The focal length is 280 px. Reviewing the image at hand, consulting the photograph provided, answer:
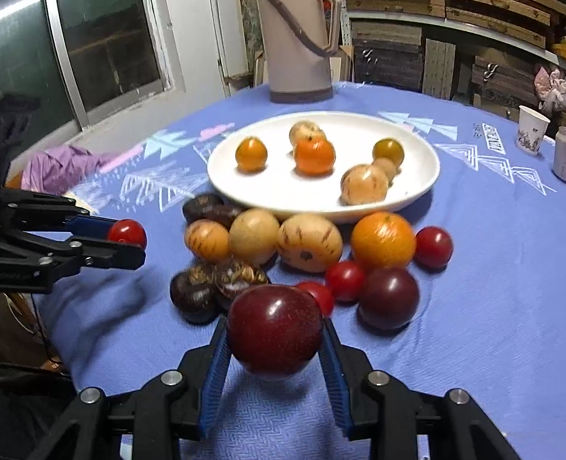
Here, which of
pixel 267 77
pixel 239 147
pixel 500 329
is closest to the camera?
pixel 500 329

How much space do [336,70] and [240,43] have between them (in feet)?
2.22

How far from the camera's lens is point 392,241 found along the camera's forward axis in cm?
17.3

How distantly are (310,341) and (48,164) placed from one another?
3.456 feet

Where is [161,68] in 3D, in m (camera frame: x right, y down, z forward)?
(-0.675, -0.941, 1.273)

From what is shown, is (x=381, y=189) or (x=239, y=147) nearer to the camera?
(x=381, y=189)

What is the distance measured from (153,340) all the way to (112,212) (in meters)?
0.23

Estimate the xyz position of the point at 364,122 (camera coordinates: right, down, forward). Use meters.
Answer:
(0.118, -0.158, 0.368)

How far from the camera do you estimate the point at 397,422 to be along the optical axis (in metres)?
0.05

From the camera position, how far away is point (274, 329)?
3.66 inches

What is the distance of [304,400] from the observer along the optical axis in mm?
130

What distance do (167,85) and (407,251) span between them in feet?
5.40

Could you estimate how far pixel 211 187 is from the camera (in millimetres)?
322

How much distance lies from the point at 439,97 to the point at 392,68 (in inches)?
11.42

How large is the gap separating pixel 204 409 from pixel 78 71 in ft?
5.02

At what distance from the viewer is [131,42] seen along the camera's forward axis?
1.09 metres

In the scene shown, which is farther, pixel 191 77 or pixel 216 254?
pixel 191 77

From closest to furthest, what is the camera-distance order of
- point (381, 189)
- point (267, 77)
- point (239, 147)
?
point (381, 189) < point (239, 147) < point (267, 77)

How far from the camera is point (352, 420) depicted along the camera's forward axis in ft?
0.19

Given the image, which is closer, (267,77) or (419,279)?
(419,279)

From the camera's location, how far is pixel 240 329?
9.7cm

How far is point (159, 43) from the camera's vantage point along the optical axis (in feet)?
3.84

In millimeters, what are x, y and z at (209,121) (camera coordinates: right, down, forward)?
(-155, -236, 548)
